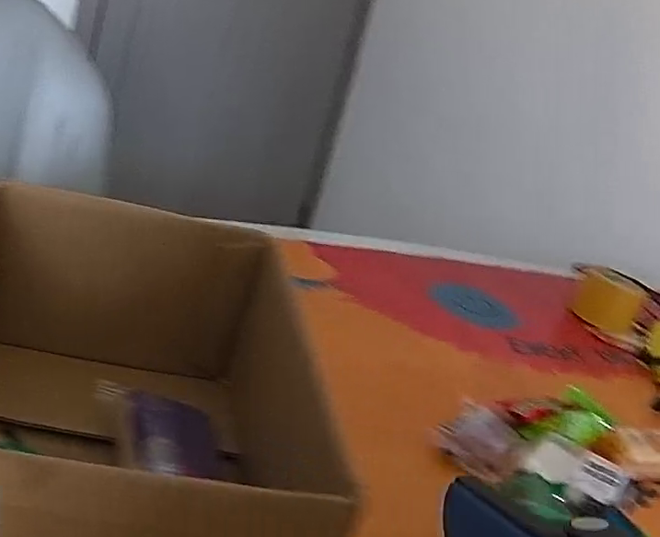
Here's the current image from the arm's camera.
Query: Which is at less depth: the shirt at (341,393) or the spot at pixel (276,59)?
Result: Not in the image
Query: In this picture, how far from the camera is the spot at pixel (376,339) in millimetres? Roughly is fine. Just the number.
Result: 539
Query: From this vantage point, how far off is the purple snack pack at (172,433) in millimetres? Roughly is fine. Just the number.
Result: 283
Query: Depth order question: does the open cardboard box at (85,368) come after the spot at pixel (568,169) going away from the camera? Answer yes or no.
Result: No
